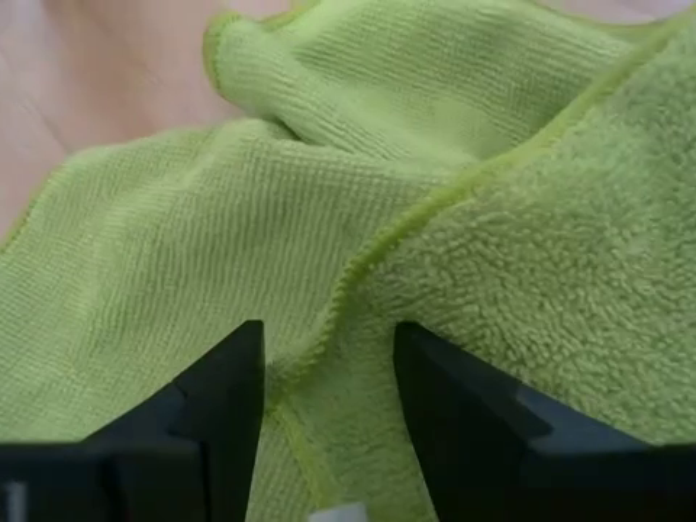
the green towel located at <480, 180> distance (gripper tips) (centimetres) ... 4.9
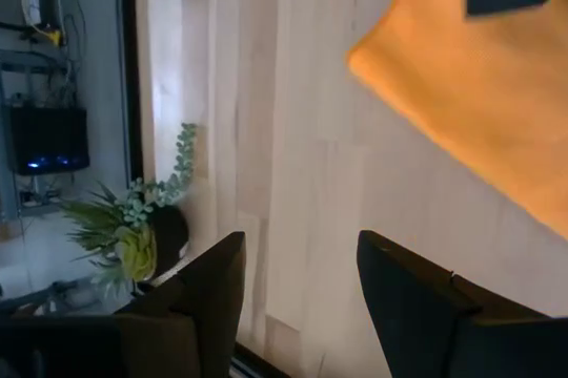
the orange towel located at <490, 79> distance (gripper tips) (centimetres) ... 17.7
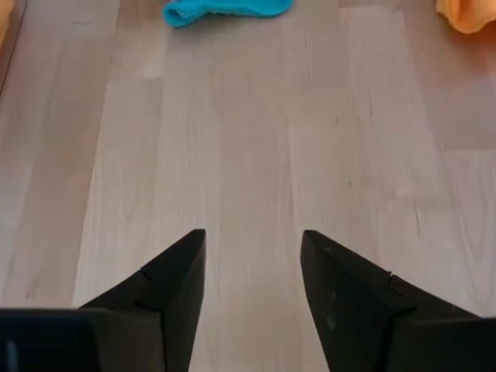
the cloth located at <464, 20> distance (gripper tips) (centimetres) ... 24.5
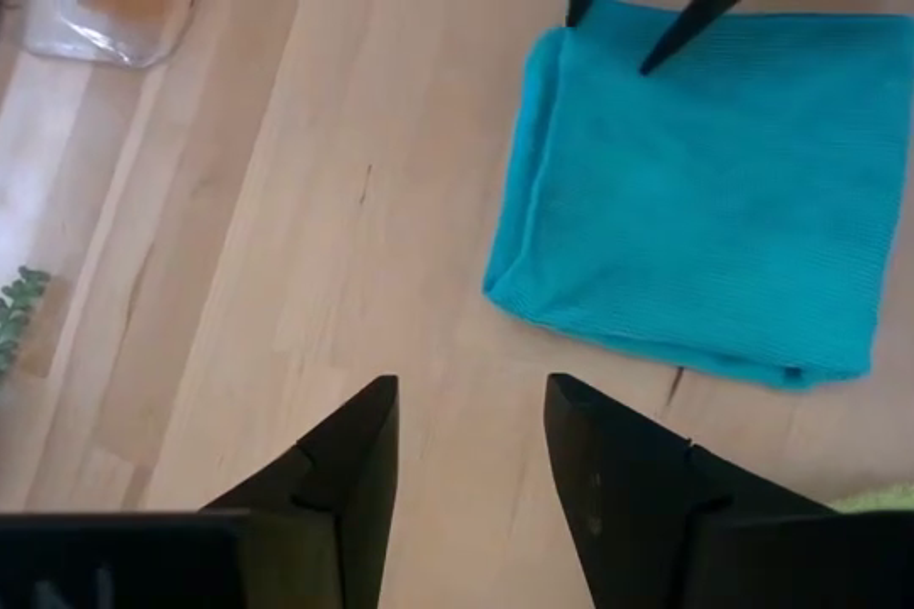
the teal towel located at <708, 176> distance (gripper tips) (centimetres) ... 18.7
